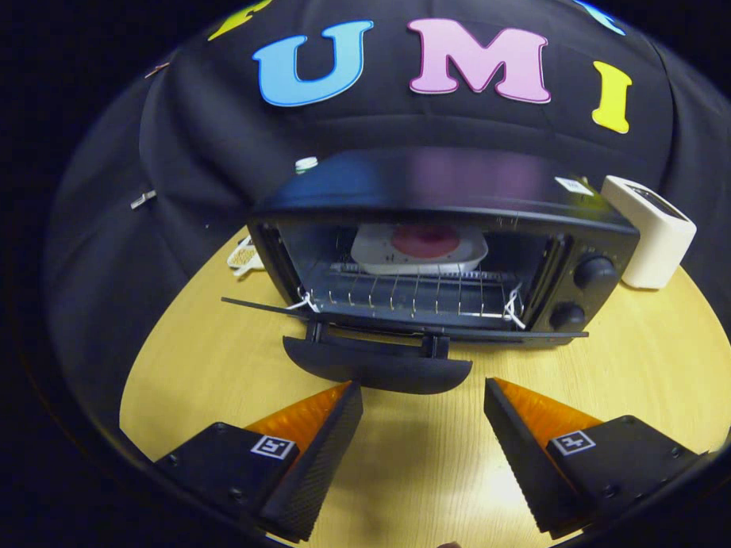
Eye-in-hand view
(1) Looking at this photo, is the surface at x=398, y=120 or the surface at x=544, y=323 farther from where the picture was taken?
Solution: surface at x=398, y=120
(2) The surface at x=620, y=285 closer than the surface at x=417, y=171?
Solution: no
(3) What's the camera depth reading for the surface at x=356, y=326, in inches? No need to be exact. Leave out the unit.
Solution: 10
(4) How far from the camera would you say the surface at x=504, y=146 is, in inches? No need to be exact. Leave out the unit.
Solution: 21
